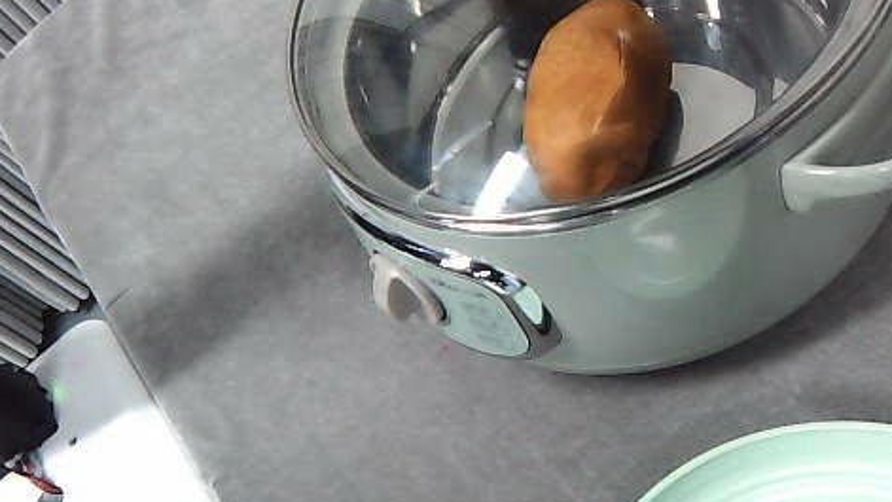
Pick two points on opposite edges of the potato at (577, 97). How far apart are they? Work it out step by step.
Physical size ≈ 6.2 cm
Edge pixels: (528, 94), (668, 105)
Size in the image = √((668 - 528)² + (105 - 94)²) = 140 px
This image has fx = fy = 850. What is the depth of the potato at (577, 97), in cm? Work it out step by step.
Distance from the camera = focal length × physical size / size in the image = 850 × 6.2 / 140 = 37.6 cm
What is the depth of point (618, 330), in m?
0.334
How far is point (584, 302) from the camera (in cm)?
31.8
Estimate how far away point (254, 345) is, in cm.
49.1
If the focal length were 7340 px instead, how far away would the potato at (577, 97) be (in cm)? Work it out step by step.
Distance from the camera = focal length × physical size / size in the image = 7340 × 6.2 / 140 = 325.1 cm
